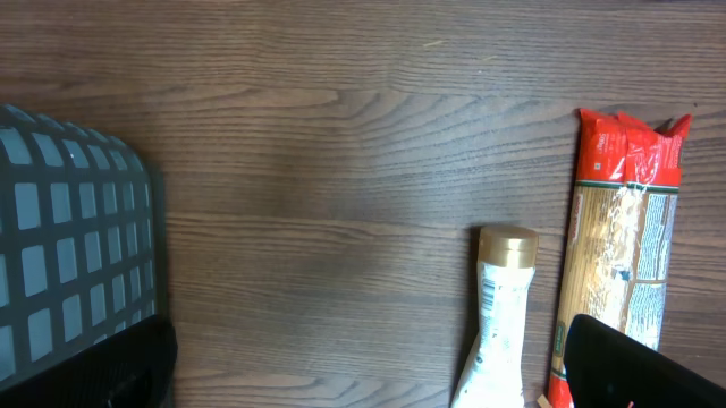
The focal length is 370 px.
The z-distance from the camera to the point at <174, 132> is 14.4 inches.
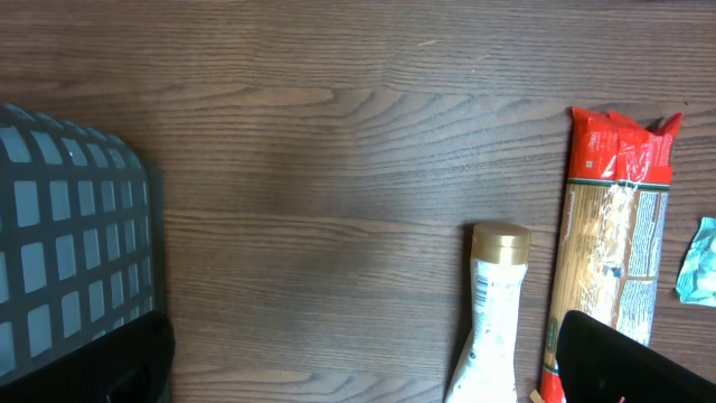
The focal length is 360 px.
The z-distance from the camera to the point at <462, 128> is 13.9 inches.
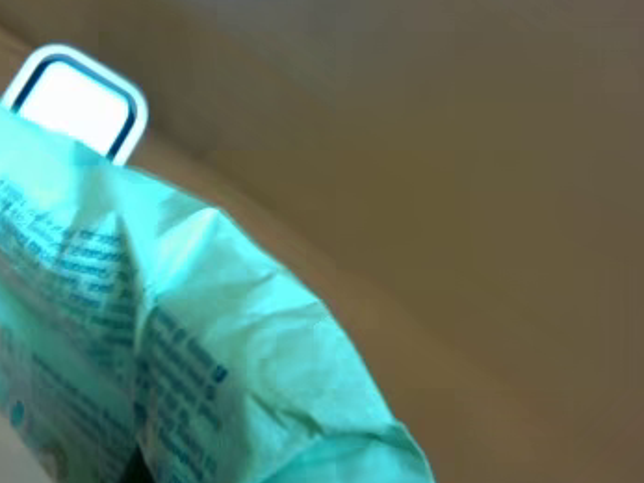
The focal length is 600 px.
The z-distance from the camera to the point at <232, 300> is 3.0 inches.
